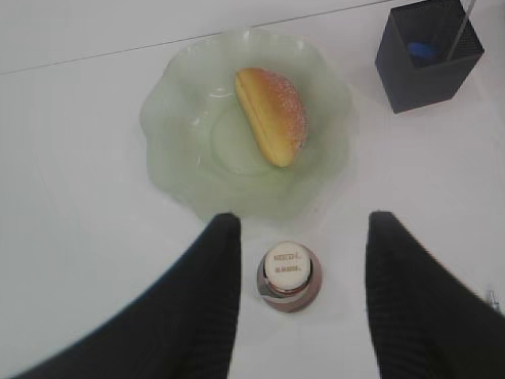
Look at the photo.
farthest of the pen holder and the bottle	The pen holder
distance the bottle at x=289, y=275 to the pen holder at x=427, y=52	31 cm
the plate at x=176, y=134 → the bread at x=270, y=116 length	11 cm
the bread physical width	6 cm
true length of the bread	10 cm
